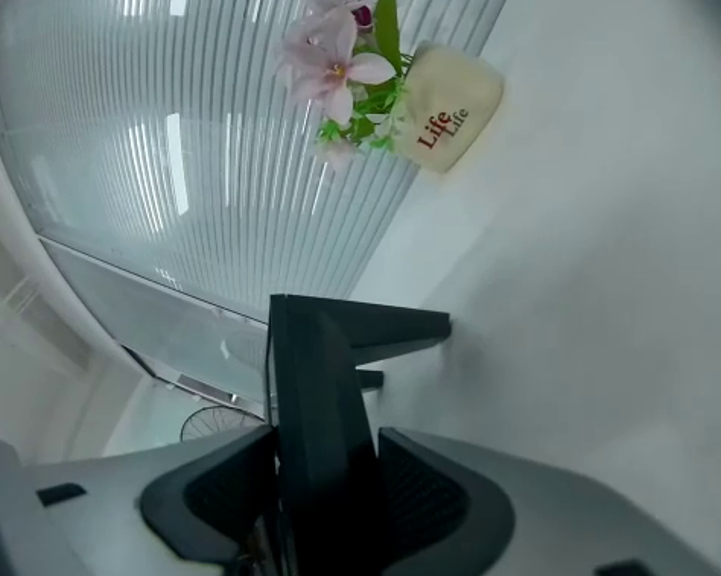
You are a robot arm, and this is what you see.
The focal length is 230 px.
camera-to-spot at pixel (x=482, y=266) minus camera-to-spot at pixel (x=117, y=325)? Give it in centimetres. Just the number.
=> -80.1
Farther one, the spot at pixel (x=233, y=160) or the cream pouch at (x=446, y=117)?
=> spot at pixel (x=233, y=160)
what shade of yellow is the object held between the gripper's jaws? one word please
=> black
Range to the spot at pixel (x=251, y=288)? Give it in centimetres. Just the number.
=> 61.4
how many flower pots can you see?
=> just one
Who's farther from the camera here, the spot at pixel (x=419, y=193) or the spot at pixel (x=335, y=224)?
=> spot at pixel (x=335, y=224)
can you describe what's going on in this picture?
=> a gripper is holding a dark, angular object over a pale surface. near the top there's a cream pot with pink flowers and green leaves, set beside a ribbed, see-through panel. part of a round wire shape shows in the background on the left.
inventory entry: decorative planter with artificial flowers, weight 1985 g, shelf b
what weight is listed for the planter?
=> 1985 g
